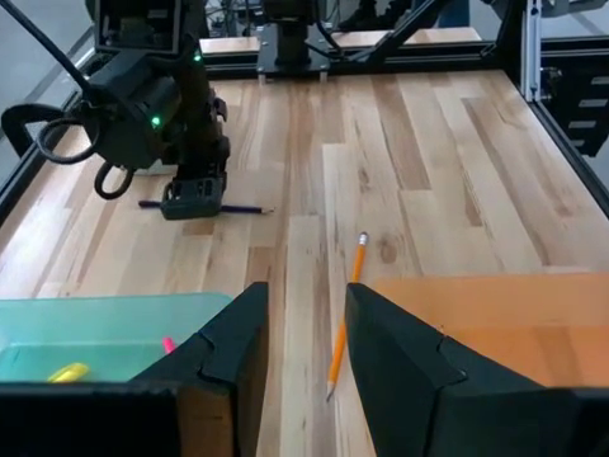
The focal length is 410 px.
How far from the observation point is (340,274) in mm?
433

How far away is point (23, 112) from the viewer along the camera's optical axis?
0.608 meters

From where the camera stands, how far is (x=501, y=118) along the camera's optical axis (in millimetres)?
629

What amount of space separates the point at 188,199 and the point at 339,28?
47.0cm

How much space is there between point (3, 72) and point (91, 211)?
3.244 m

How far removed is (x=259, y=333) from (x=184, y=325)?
317 mm

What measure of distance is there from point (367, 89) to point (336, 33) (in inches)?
5.49

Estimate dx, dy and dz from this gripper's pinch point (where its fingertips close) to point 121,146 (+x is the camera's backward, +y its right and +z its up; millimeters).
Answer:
(-200, -145, 84)

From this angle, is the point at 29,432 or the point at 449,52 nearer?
the point at 29,432

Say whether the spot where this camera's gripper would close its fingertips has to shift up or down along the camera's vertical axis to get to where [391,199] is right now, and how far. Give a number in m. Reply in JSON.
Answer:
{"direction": "up", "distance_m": 0.055}

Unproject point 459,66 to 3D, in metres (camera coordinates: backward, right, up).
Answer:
(-0.733, 0.269, 0.281)

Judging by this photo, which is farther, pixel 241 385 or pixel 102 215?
pixel 102 215

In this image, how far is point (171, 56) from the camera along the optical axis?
0.312 m

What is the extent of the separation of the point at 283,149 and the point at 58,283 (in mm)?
336

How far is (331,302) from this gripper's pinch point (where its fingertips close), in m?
0.305

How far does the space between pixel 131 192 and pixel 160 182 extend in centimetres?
4.0

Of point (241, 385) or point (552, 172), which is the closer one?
point (241, 385)

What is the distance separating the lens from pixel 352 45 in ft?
2.439

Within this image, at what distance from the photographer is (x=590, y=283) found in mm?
349

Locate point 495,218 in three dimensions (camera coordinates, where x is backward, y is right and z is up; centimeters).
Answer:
(-48.4, 21.7, 1.1)

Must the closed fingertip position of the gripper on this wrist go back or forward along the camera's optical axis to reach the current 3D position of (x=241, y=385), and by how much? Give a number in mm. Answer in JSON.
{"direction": "back", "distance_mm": 47}

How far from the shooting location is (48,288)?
42.5cm

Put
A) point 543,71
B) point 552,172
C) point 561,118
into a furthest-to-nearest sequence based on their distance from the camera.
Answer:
point 561,118 → point 543,71 → point 552,172

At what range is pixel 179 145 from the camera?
1.287 ft

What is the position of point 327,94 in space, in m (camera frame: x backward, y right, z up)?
(-0.694, 0.038, 0.224)

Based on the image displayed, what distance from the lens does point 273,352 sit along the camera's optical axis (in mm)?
372

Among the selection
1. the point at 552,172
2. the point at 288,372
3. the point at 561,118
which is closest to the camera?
the point at 288,372
